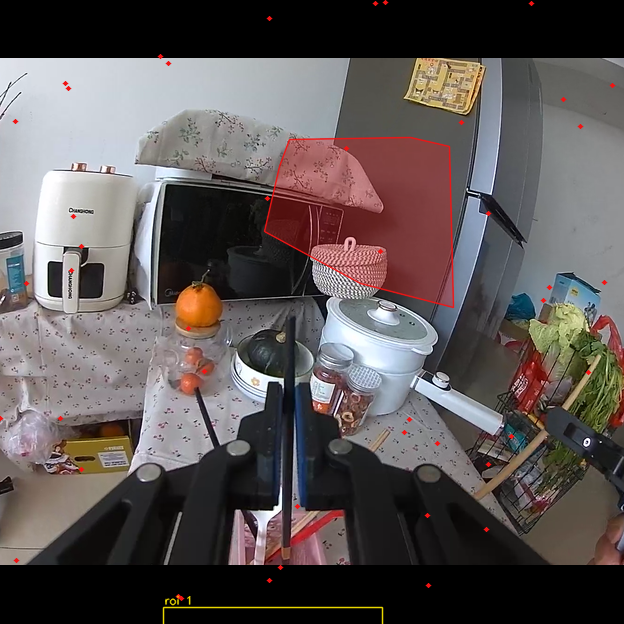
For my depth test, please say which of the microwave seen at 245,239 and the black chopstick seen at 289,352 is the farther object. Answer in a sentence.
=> Comparing the microwave seen at 245,239 with the black chopstick seen at 289,352, the object at greater depth is the microwave.
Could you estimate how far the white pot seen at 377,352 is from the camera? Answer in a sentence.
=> From the viewpoint of this photo, the white pot seen at 377,352 is 47.6 centimeters away.
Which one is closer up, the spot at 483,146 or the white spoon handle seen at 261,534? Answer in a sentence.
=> Comparing how far the spot at 483,146 and the white spoon handle seen at 261,534 are from the camera, the nearer is the white spoon handle seen at 261,534.
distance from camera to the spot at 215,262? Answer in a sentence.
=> Relative to the camera, the spot at 215,262 sits at a depth of 56.2 centimeters.
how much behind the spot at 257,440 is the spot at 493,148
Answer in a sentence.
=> In this image, the spot at 493,148 is behind the spot at 257,440 by roughly 44.8 centimeters.
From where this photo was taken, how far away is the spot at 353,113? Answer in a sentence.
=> The estimated depth of the spot at 353,113 from the camera is 84.8 centimeters.
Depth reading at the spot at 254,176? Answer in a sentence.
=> Seen from the camera, the spot at 254,176 lies at a depth of 50.9 centimeters.
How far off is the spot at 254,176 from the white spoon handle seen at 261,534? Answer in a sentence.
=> The Euclidean distance from the white spoon handle seen at 261,534 to the spot at 254,176 measures 56.5 centimeters.
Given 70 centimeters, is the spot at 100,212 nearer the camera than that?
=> yes
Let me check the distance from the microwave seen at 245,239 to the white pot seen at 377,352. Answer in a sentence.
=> A straight line from the microwave seen at 245,239 to the white pot seen at 377,352 would be 35.0 centimeters long.
